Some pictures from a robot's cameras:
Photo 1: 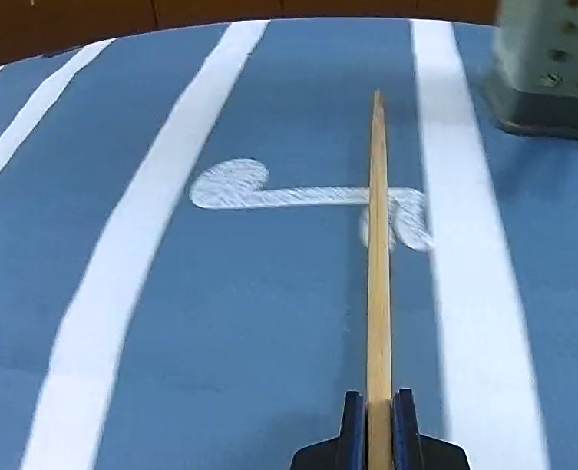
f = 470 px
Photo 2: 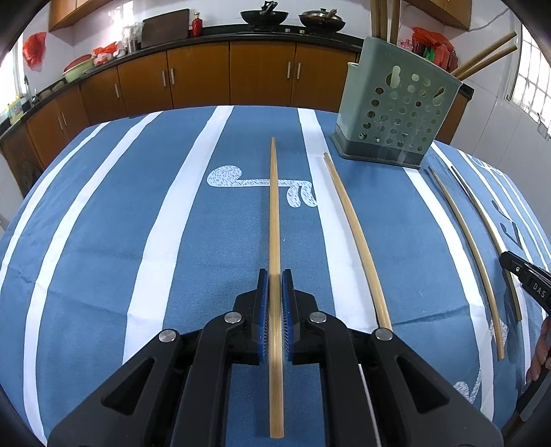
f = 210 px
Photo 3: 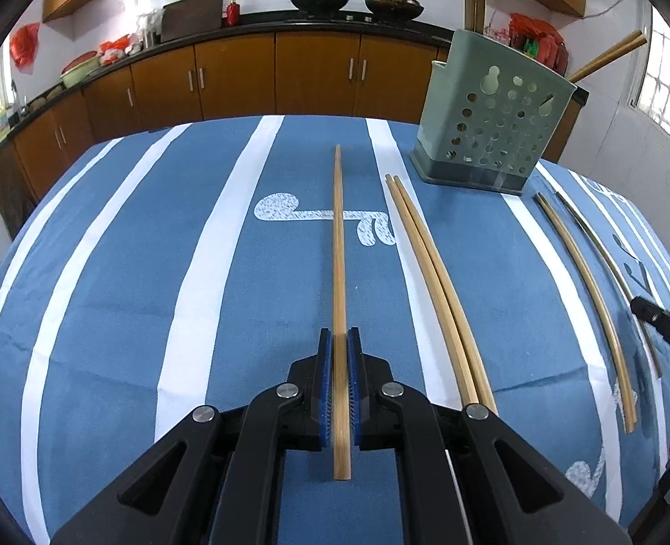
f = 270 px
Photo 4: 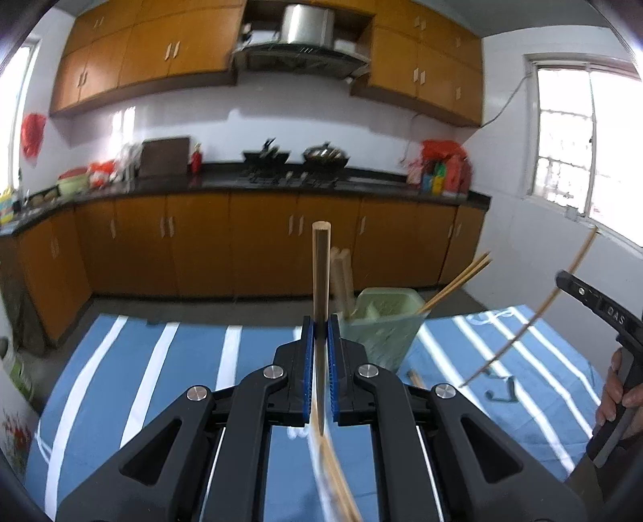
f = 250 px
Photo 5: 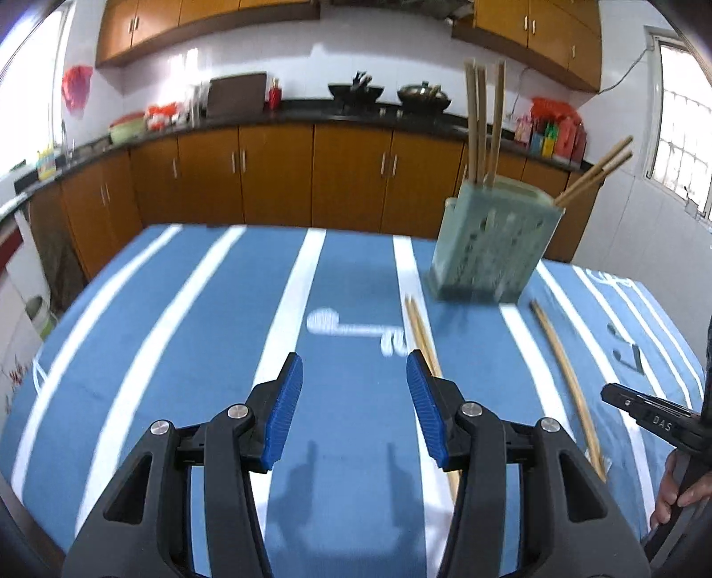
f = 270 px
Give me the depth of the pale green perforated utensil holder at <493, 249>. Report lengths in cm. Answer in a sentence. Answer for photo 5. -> I'd say 27.1 cm.
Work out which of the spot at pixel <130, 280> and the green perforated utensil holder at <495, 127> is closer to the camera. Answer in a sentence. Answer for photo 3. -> The nearer one is the spot at pixel <130, 280>.
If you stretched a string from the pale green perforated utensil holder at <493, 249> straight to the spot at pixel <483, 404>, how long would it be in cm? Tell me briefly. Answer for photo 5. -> Just about 16.2 cm.
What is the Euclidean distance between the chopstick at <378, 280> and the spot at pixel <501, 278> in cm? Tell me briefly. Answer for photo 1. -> 4.5 cm
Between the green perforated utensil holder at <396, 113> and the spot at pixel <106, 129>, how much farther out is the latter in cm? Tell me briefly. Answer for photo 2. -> 8.9 cm, approximately.
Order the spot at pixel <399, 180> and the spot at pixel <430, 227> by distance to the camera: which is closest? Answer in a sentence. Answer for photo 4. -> I'd say the spot at pixel <430, 227>.
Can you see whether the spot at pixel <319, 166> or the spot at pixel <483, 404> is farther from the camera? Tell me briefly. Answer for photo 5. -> The spot at pixel <319, 166>.
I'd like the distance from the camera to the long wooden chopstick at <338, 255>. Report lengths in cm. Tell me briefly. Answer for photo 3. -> Maybe 16.1 cm.
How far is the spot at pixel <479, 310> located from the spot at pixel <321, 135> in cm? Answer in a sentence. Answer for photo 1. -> That's roughly 11.5 cm.
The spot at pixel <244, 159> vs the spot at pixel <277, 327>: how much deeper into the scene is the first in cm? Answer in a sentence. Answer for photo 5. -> Depth difference is 95.0 cm.
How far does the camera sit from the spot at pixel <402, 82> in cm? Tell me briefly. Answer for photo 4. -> About 135.6 cm from the camera.
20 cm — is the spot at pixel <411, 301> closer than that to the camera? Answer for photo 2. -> yep
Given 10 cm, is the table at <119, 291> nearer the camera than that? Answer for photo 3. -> nope
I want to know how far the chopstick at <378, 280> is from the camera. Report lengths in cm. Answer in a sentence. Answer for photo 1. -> The chopstick at <378, 280> sits about 15.1 cm away.
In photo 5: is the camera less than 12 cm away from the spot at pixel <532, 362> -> nope
